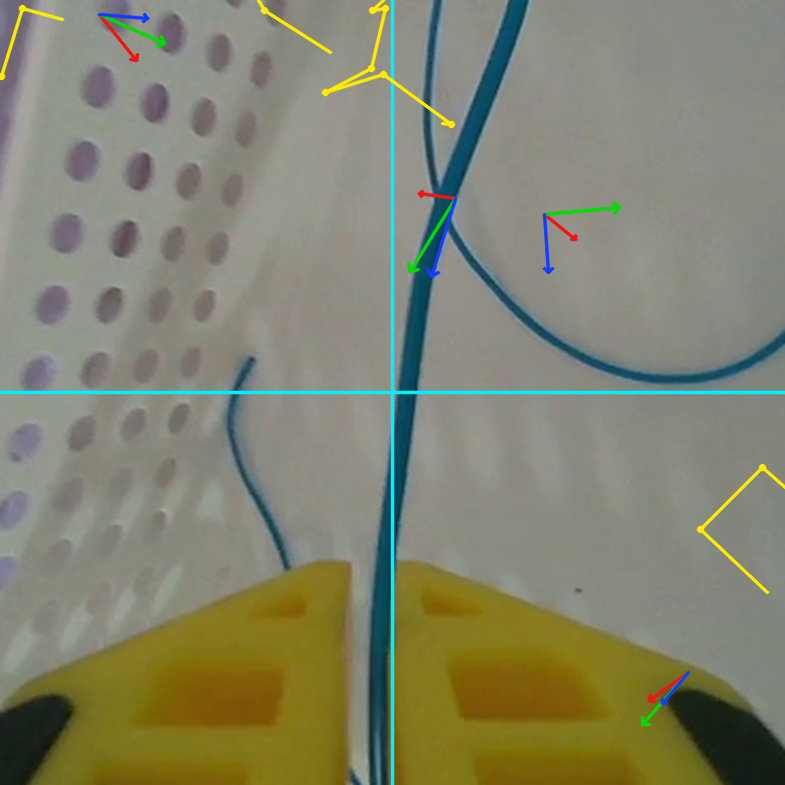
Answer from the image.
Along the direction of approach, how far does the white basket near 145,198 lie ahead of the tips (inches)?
4.2 inches

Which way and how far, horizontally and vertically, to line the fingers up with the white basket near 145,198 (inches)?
1.9 inches left; 0.3 inches up

